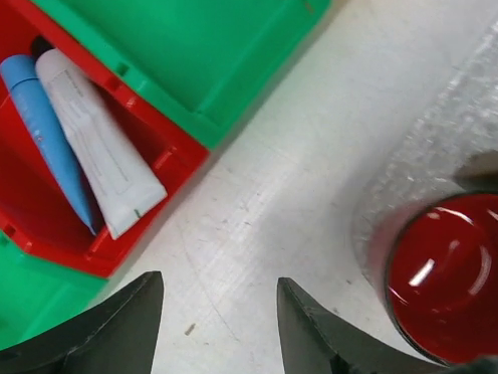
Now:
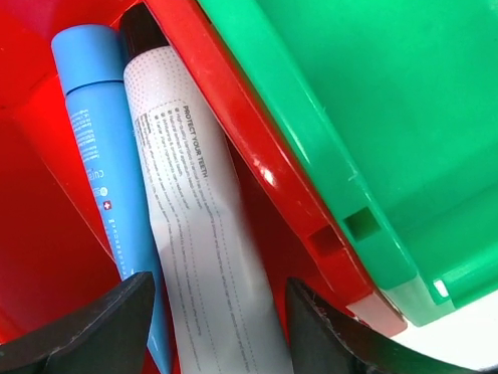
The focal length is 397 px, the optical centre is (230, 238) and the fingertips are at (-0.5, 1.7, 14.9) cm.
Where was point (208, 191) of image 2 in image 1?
[85, 103]
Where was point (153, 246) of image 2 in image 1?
[68, 148]
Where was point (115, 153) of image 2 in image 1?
[40, 110]
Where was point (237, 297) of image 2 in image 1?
[111, 147]
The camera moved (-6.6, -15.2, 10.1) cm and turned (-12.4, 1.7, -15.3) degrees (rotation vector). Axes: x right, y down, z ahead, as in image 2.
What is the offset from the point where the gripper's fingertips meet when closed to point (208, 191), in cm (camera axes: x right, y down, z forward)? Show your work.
In image 1: (85, 103)
Lens distortion: small
Corrected for the turn = (85, 103) rotated by (12.4, -1.7, 15.3) degrees = (112, -45)
Shift in y = -45 − 191 = -236 px
Pixels from centre = -45 − 238 = -283 px
Depth = (focal length × move down − pixels from centre × move ahead) ÷ shift = (397 × (-15.2) − (-283) × 10.1) ÷ (-236) = (-6034.4 − (-2858.3)) ÷ (-236) = -3176.1 ÷ (-236) = 13.5 cm
Right of the camera = (x − centre x) × depth ÷ focal length = (208 − 230) × 13.5 ÷ 397 = -0.7 cm
Down from the camera = (y − centre y) × depth ÷ focal length = (191 − 238) × 13.5 ÷ 397 = -1.6 cm
From the fingertips = (right, down, depth) − fingertips = (-0.7, -1.6, 13.5) − (-0.5, 1.7, 14.9) = (-0.2, -3.3, -1.4) cm
Between the fingers? no
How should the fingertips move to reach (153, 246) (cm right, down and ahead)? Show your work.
In image 1: (68, 148)
Lens distortion: small
Corrected for the turn = (68, 148) rotated by (12.4, -1.7, 15.3) degrees = (84, 3)
Shift in y = 3 − 246 = -243 px
Pixels from centre = 3 − 238 = -235 px
Depth = (focal length × move down − pixels from centre × move ahead) ÷ shift = (397 × (-15.2) − (-235) × 10.1) ÷ (-243) = (-6034.4 − (-2373.5)) ÷ (-243) = -3660.9 ÷ (-243) = 15.1 cm
Right of the camera = (x − centre x) × depth ÷ focal length = (153 − 230) × 15.1 ÷ 397 = -2.9 cm
Down from the camera = (y − centre y) × depth ÷ focal length = (246 − 238) × 15.1 ÷ 397 = 0.3 cm
From the fingertips = (right, down, depth) − fingertips = (-2.9, 0.3, 15.1) − (-0.5, 1.7, 14.9) = (-2.4, -1.4, 0.2) cm
Between the fingers? maybe
